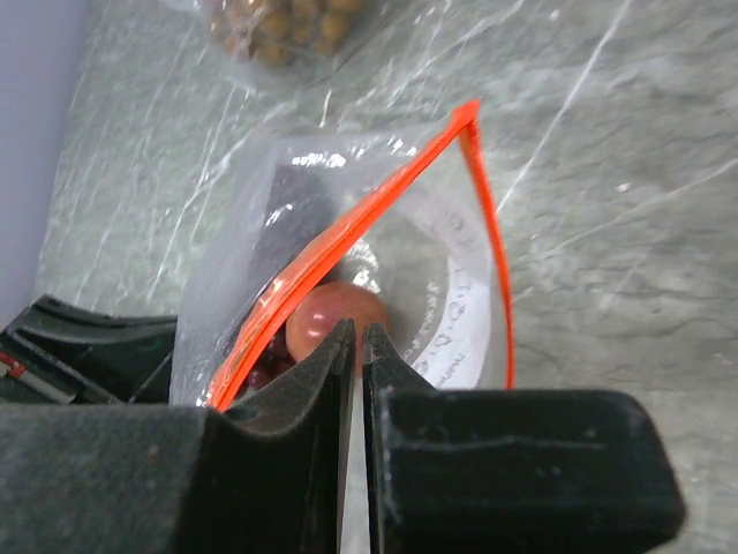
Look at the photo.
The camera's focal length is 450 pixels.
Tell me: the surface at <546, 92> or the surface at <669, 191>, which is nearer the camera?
surface at <669, 191>
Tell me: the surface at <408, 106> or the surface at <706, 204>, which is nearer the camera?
surface at <706, 204>
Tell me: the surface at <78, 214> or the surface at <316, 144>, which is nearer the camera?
surface at <316, 144>
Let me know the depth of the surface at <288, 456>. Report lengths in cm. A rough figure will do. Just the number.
5
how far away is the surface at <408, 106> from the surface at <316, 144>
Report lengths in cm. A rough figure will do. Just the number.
8
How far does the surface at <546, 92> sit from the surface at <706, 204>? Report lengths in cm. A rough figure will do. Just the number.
10
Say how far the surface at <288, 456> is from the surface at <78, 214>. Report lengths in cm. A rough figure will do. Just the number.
65
